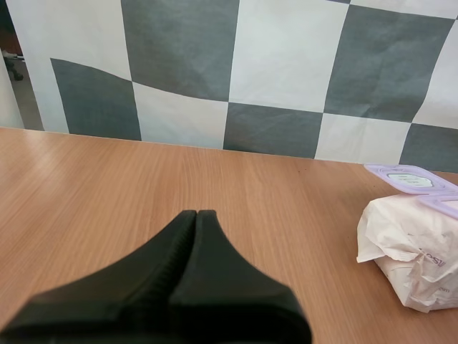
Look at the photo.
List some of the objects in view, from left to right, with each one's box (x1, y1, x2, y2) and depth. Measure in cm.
- black and white checkered sheet: [8, 0, 458, 172]; 43.9 cm
- white wet wipes pack: [357, 171, 458, 312]; 26.1 cm

